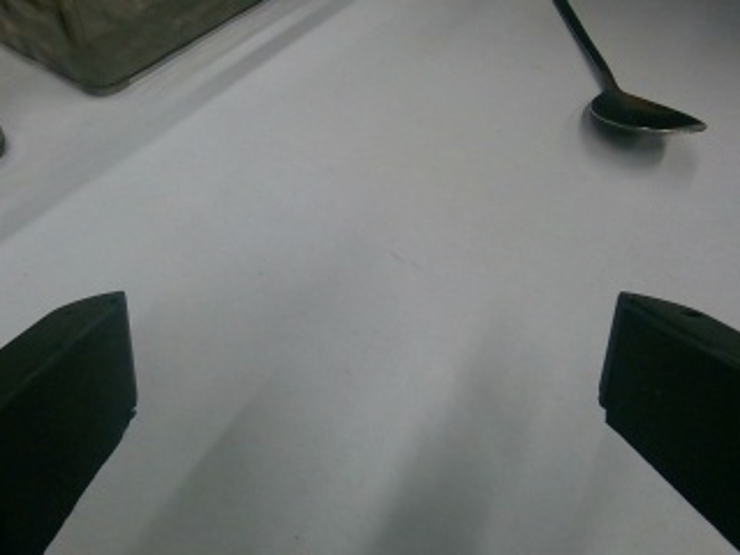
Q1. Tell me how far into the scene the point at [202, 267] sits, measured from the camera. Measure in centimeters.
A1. 14.6 cm.

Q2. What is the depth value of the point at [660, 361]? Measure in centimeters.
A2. 7.9 cm.

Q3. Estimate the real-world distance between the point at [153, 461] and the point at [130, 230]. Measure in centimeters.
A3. 7.3 cm.

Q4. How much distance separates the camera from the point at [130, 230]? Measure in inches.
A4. 5.9 in.

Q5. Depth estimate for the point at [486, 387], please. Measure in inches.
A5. 5.4 in.

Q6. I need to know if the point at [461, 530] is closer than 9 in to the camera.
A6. Yep.

